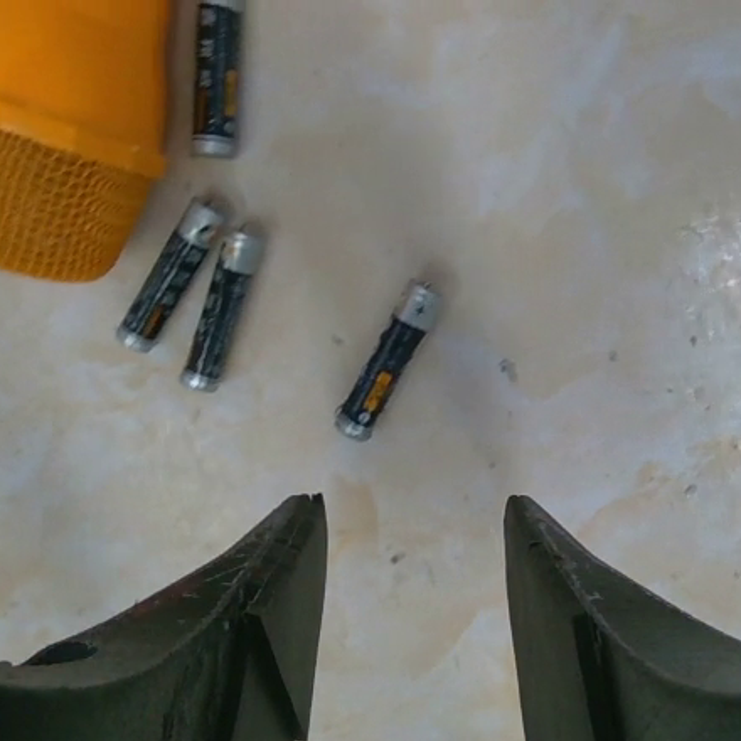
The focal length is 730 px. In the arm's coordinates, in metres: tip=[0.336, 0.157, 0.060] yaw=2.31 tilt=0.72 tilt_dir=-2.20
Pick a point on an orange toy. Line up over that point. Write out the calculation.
Orange toy: pixel (39, 91)
Spot straight below the gripper: (441, 461)
Error right in the image ≈ -0.072 m
Error up in the image ≈ 0.082 m
Image right, in the arm's axes = (cos(yaw), sin(yaw)) = (cos(2.31), sin(2.31)) = (-0.674, 0.739)
Image up, in the arm's axes = (-sin(yaw), cos(yaw)) = (-0.739, -0.674)
Move = error right × image right + error up × image up = -0.072 × (-0.674, 0.739) + 0.082 × (-0.739, -0.674) = (-0.012, -0.108) m
New position = tip + move = (0.336, 0.157) + (-0.012, -0.108) = (0.324, 0.049) m
Length of the move = √((-0.012)² + (-0.108)²) = 0.109 m
Lined up before moving (within 0.02 m)? 0.109 ≥ 0.02, so no
